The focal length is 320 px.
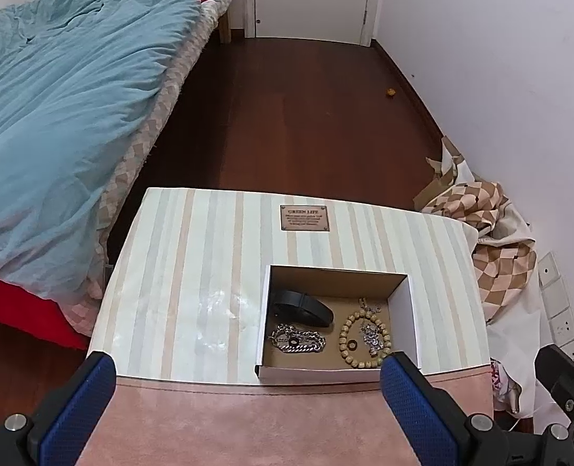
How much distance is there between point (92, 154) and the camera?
43.1cm

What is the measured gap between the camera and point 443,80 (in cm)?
128.0

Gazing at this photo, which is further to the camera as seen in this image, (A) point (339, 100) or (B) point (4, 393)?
(A) point (339, 100)

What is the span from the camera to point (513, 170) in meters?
0.880

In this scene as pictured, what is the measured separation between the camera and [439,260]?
48.6 cm

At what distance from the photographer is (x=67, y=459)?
0.055 m

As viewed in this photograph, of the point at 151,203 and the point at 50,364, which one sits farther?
the point at 50,364

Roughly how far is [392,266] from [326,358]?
17.7cm

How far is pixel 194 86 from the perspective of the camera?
158.5cm

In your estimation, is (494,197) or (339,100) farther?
(339,100)

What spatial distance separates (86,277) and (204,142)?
97.9cm

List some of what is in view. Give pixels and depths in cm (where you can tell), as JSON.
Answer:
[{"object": "shallow white box", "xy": [412, 323], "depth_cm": 34.9}, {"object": "small brown label", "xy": [305, 218], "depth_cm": 50.8}, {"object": "silver chain", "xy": [296, 340]}, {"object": "table cover", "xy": [190, 271], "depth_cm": 43.7}, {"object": "wooden bead bracelet", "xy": [365, 336]}, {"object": "black band", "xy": [305, 306]}]

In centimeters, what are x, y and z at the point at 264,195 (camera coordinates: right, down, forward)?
(-3.6, -6.1, 52.8)

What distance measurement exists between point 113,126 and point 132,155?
11.4 cm

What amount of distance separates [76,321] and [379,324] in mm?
506

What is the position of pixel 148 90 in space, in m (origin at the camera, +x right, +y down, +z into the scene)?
(-0.293, -0.321, 0.615)

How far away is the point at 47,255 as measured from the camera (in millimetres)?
355

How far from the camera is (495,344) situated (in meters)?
0.684
